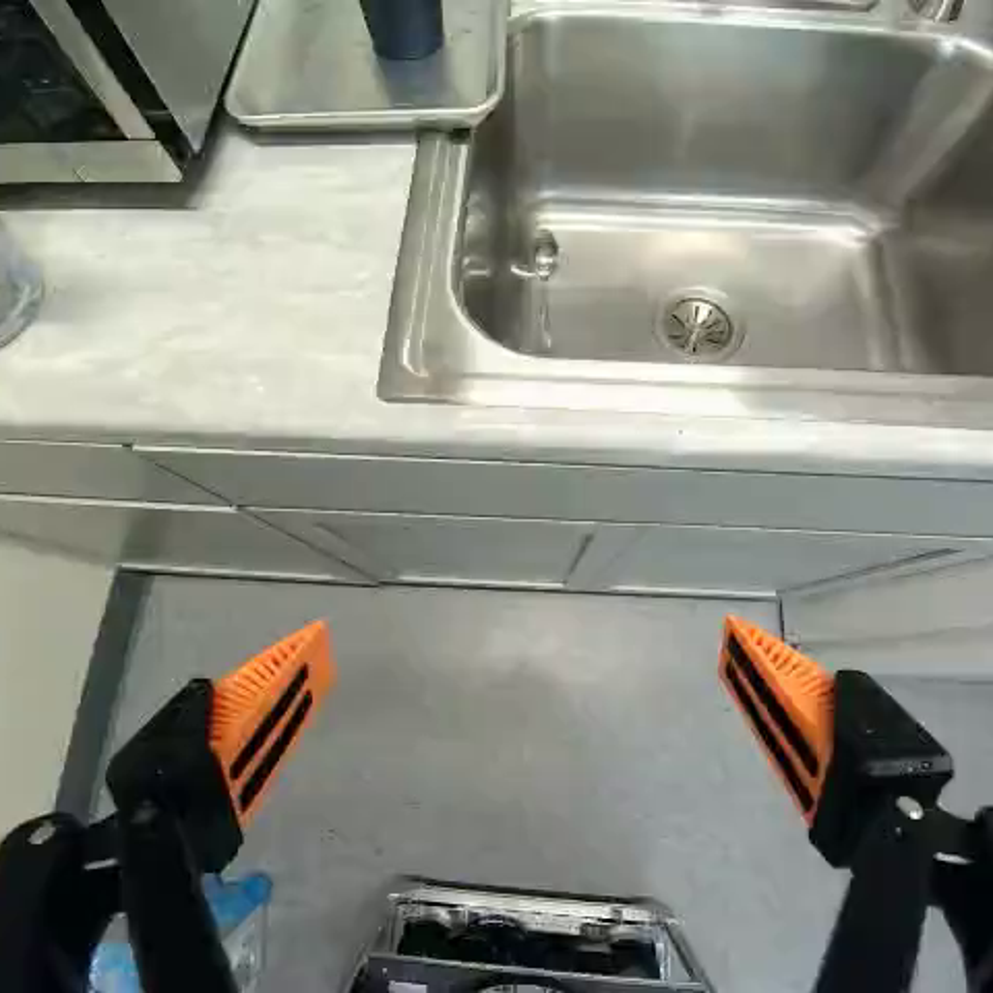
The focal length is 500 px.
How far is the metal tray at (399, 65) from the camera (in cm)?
44.5
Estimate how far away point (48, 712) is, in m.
0.947
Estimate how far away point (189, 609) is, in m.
1.140
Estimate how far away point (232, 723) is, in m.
0.126
